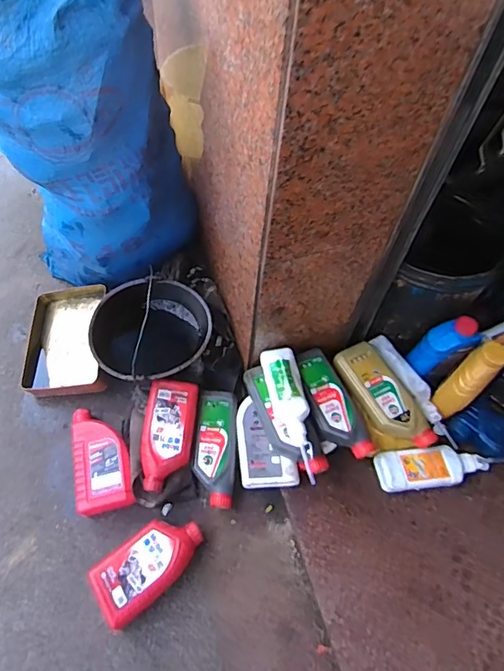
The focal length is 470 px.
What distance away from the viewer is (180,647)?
1.008m

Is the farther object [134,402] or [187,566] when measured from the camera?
[134,402]

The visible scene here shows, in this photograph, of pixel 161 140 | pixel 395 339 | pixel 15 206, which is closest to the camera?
pixel 161 140

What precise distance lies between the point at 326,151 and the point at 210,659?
3.040 ft

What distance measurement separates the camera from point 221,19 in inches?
23.65

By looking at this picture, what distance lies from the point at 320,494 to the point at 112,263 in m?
0.692

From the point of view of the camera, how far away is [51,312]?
4.184 feet

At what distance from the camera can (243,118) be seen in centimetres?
64.6

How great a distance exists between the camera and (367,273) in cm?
93.1

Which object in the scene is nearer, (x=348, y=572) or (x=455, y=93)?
(x=455, y=93)

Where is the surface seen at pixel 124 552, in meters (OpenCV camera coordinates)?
(-0.262, 0.407, 1.010)

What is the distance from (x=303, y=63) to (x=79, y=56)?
0.433 meters

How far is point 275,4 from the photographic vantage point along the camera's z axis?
1.429 feet

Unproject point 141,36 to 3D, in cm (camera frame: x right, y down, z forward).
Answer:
(-19.5, -53.8, 73.3)

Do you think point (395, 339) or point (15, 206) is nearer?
point (395, 339)

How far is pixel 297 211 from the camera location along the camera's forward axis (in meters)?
0.695

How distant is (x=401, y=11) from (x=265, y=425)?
2.812 ft

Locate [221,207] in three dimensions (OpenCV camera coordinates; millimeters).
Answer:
(-67, -275, 955)

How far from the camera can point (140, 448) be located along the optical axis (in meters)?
1.096

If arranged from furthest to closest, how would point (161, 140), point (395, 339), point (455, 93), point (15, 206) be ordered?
point (15, 206)
point (395, 339)
point (161, 140)
point (455, 93)

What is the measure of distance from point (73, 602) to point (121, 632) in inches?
4.26

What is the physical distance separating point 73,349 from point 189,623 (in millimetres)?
633

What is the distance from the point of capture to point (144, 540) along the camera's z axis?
102.1cm
